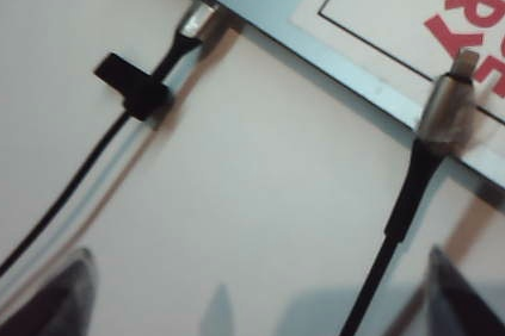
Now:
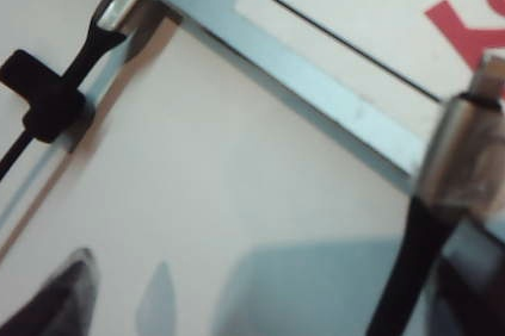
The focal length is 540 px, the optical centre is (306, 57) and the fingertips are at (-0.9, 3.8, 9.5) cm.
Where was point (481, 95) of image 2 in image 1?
[459, 74]
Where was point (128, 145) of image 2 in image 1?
[202, 124]
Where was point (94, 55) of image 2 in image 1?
[176, 57]
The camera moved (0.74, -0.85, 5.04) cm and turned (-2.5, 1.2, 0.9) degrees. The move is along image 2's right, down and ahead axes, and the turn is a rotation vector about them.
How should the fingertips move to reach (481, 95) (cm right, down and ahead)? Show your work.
In image 1: (459, 74)
Lens distortion: small
Corrected for the turn = (459, 74) rotated by (2.5, -1.2, -0.9) degrees = (447, 48)
Disparity in y = 48 − 95 = -47 px
Pixels from centre = 48 − 57 = -9 px
Depth = (focal length × move down − pixels from centre × move ahead) ÷ disparity = (540 × (-0.85) − (-9) × 5.04) ÷ (-47) = (-459 − (-45.36)) ÷ (-47) = -413.64 ÷ (-47) = 8.8 cm
Right of the camera = (x − centre x) × depth ÷ focal length = (481 − 306) × 8.8 ÷ 540 = 2.9 cm
Down from the camera = (y − centre y) × depth ÷ focal length = (95 − 57) × 8.8 ÷ 540 = 0.6 cm
From the fingertips = (right, down, depth) − fingertips = (2.9, 0.6, 8.8) − (-0.9, 3.8, 9.5) = (3.8, -3.2, -0.7) cm
Between the fingers? no
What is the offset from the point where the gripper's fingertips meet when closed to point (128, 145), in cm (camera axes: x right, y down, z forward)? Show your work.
In image 1: (202, 124)
Lens distortion: small
Corrected for the turn = (202, 124) rotated by (2.5, -1.2, -0.9) degrees = (192, 102)
Disparity in x = 192 − 128 = 64 px
Pixels from centre = 192 − 306 = -114 px
Depth = (focal length × move right − pixels from centre × move ahead) ÷ disparity = (540 × 0.74 − (-114) × 5.04) ÷ 64 = (399.6 − (-574.56)) ÷ 64 = 974.16 ÷ 64 = 15.2 cm
Right of the camera = (x − centre x) × depth ÷ focal length = (128 − 306) × 15.2 ÷ 540 = -5.0 cm
Down from the camera = (y − centre y) × depth ÷ focal length = (145 − 57) × 15.2 ÷ 540 = 2.5 cm
From the fingertips = (right, down, depth) − fingertips = (-5.0, 2.5, 15.2) − (-0.9, 3.8, 9.5) = (-4.1, -1.3, 5.7) cm
Between the fingers? no
